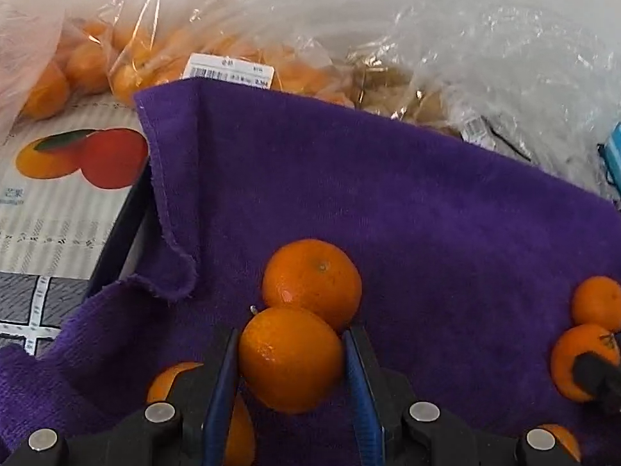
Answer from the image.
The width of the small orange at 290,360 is 3.1 cm.
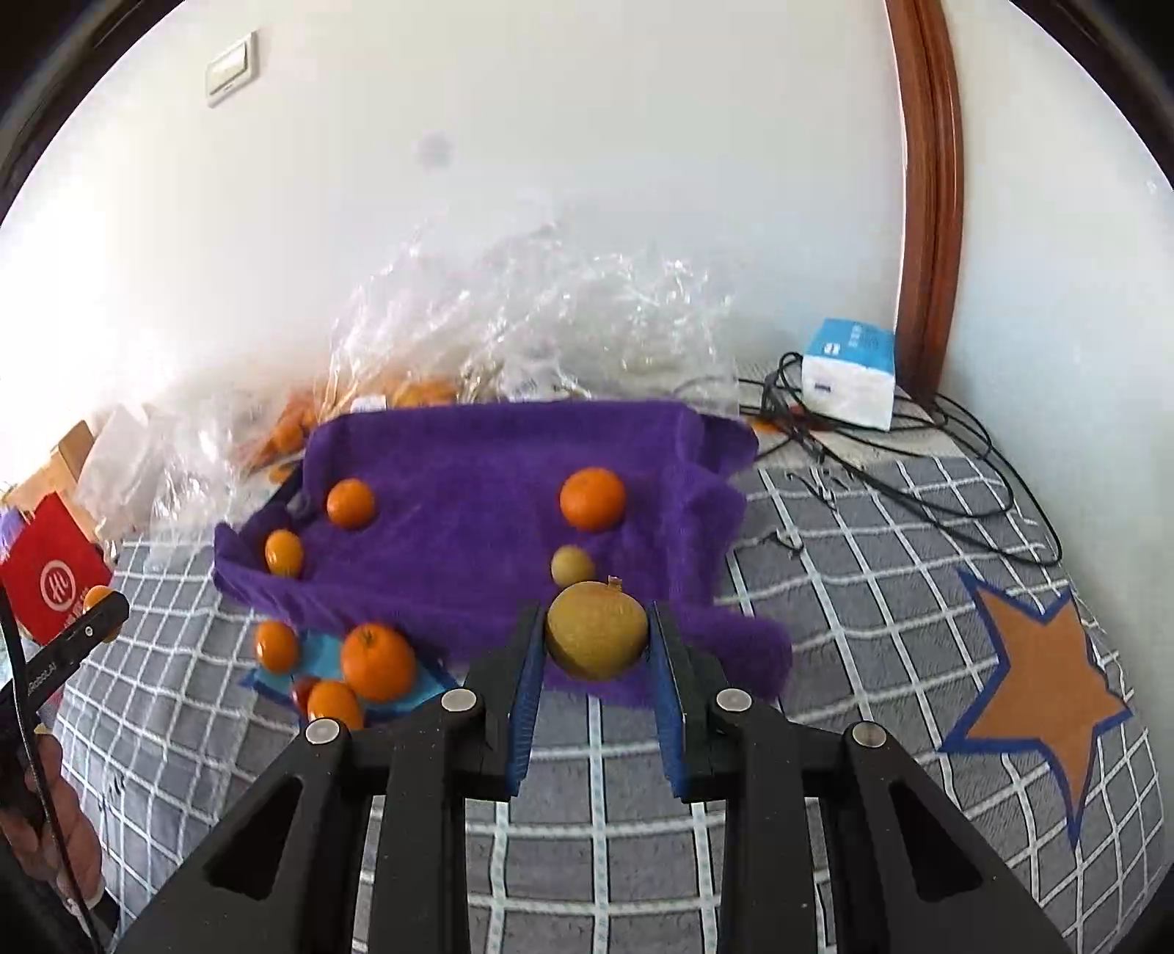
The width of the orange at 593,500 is 4.2 cm.
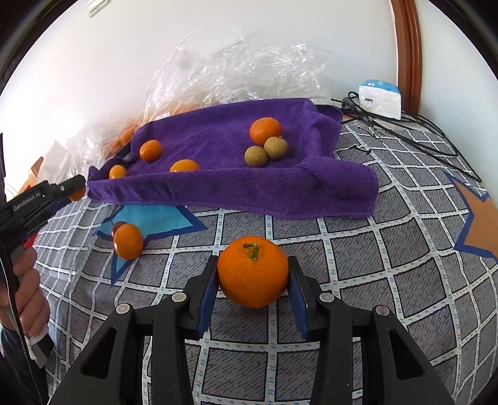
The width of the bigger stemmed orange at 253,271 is 3.9 cm.
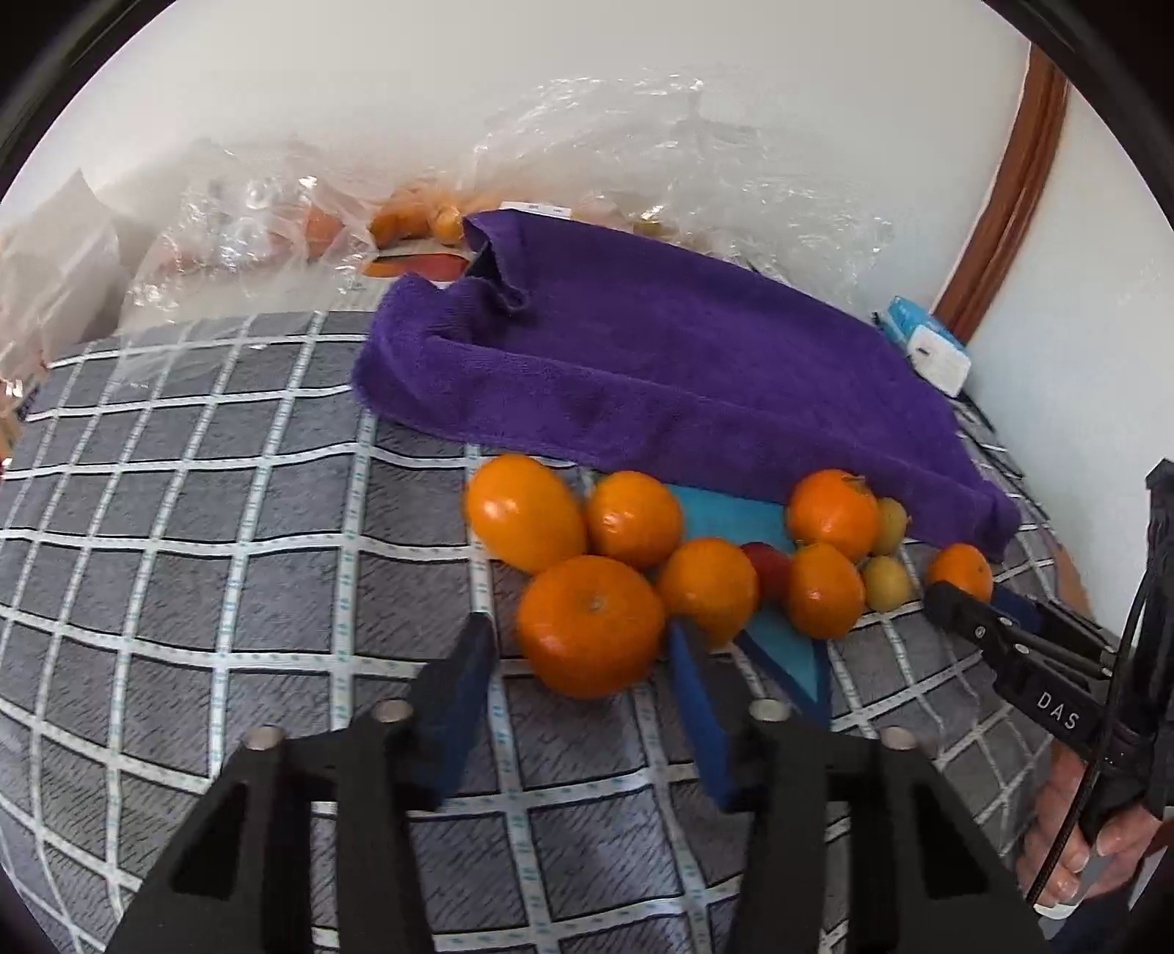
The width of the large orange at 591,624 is 3.8 cm.
